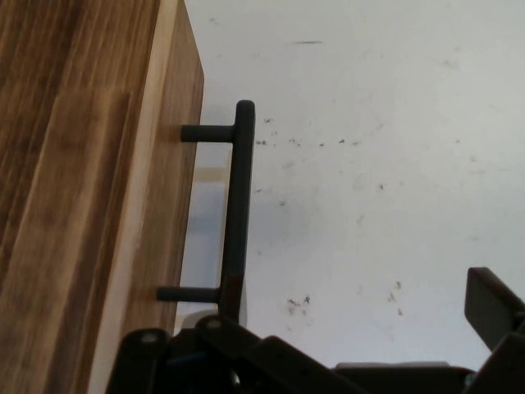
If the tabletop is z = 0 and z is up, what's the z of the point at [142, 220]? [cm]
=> About 11.7 cm.
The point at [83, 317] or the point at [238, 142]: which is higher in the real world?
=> The point at [83, 317].
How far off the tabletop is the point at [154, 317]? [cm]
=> About 6.4 cm.
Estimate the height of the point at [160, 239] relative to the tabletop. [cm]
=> About 7.7 cm.
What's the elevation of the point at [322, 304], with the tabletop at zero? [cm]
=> About 0.0 cm.
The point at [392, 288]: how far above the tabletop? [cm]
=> About 0.0 cm.
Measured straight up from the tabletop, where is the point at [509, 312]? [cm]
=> About 23.5 cm.
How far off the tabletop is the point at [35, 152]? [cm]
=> About 14.0 cm.
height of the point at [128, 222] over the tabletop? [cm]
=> About 12.4 cm.
